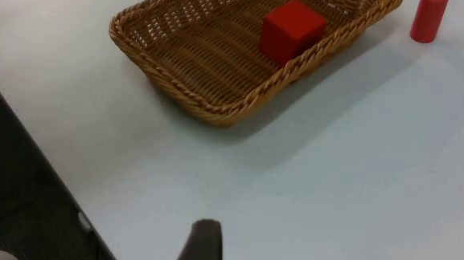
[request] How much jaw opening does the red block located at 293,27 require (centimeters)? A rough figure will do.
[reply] Somewhere near 7 centimeters.
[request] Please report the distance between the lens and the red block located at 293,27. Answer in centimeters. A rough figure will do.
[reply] It's about 51 centimeters away.
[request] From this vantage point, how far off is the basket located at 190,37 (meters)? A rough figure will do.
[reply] 0.59 meters.
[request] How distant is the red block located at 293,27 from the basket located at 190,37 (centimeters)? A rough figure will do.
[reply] My estimate is 13 centimeters.
